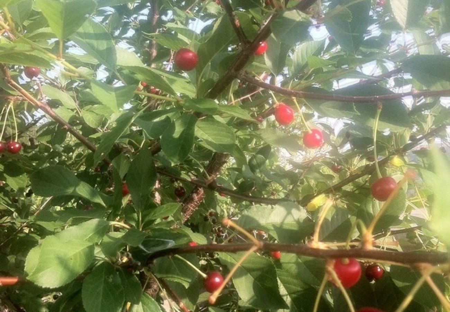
Not the pixel distance, the real one: how far is the cherry stem at pixel column 383, row 210 from the red cherry at pixel column 348, row 271?
6.6 centimetres.
In this picture, how far from the camera is the red cherry at pixel column 348, row 271?
37.4 centimetres.
Say the depth of the green leaf at pixel column 63, row 184.
63.0 centimetres.
